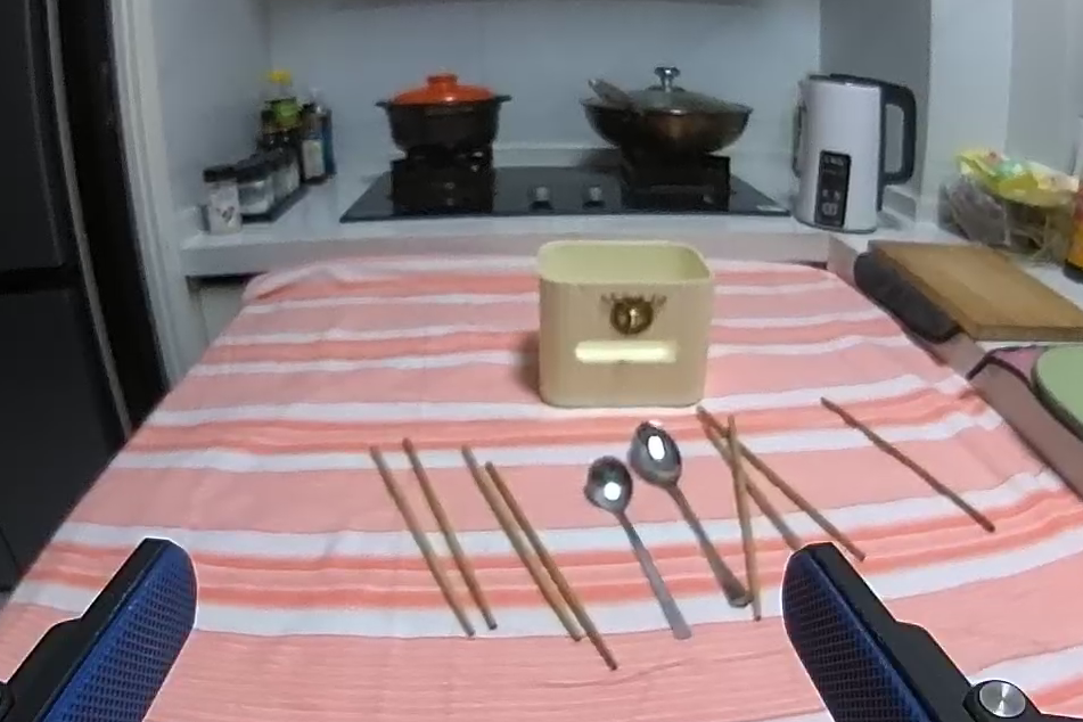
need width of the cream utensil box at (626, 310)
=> Around 0.158 m
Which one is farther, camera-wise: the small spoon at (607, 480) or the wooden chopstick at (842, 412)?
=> The wooden chopstick
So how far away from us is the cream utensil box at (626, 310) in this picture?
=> Around 0.622 m
